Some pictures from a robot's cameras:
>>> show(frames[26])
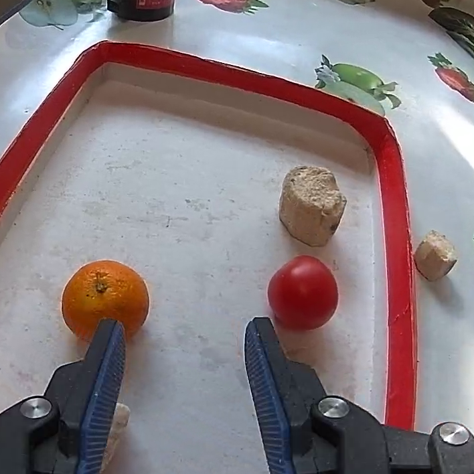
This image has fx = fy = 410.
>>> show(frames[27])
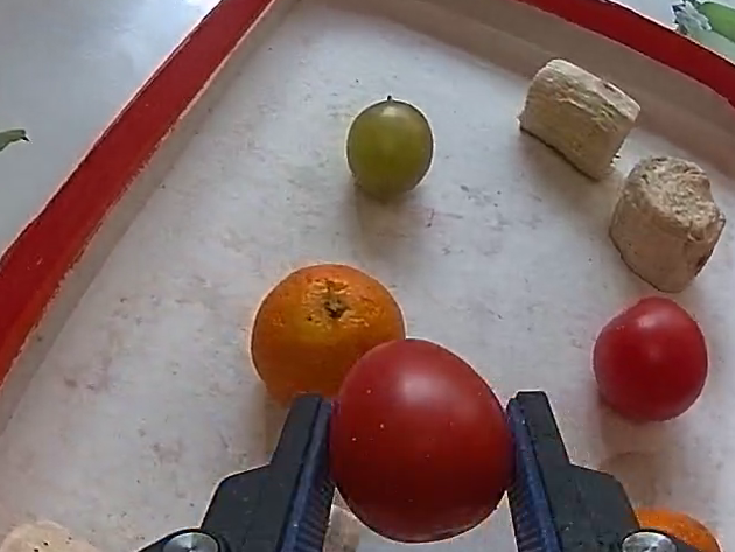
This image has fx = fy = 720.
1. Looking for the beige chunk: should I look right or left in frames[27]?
Right
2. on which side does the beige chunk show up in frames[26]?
Right
